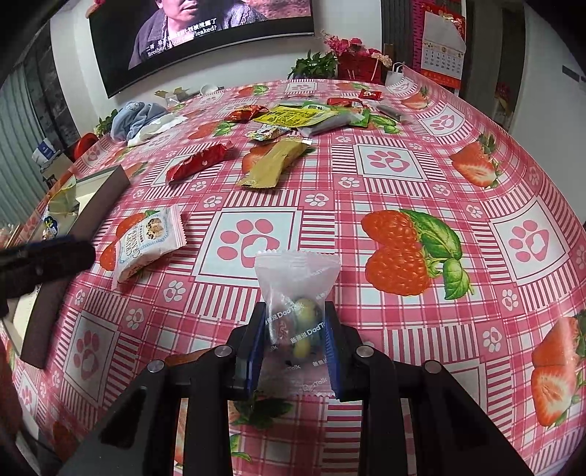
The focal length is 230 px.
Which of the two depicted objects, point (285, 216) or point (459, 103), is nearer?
point (285, 216)

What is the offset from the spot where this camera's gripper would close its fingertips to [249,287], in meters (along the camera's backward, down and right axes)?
(-0.014, -0.013, -0.031)

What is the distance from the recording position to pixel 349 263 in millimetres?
148

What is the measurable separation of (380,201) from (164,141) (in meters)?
0.380

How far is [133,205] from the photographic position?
218 mm

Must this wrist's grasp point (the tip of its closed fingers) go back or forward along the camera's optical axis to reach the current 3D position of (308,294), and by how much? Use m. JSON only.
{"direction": "back", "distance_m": 0.019}

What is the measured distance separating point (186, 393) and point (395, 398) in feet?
0.231

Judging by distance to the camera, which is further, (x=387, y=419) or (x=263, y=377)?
(x=263, y=377)

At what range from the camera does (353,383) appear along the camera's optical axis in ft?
0.213

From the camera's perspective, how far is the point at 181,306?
0.449ft

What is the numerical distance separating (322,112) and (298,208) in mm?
210

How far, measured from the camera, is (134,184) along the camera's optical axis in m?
0.250

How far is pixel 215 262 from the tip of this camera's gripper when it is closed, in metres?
0.071

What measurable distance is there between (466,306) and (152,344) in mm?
212

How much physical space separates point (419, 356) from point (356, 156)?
0.204 metres

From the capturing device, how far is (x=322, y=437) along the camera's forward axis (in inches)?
3.33

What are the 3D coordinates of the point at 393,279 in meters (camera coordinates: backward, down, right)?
(-0.137, 0.019, 0.064)

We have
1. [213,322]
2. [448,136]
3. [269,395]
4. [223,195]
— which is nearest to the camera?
[269,395]

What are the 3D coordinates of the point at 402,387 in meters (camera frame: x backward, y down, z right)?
(-0.062, 0.048, 0.037)

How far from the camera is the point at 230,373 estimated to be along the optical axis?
70mm

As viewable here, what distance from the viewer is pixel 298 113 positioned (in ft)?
0.989

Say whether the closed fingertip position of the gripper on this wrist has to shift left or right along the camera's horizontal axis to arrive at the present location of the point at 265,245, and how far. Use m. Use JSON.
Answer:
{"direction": "left", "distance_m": 0.023}

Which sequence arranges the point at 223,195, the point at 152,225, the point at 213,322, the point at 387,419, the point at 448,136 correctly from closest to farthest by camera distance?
the point at 387,419 → the point at 213,322 → the point at 152,225 → the point at 223,195 → the point at 448,136

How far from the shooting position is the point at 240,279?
0.147 metres

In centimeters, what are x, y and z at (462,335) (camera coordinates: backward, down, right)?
(-10.6, 5.4, 10.5)

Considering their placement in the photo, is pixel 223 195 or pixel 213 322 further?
pixel 223 195

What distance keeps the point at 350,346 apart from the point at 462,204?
0.610 ft
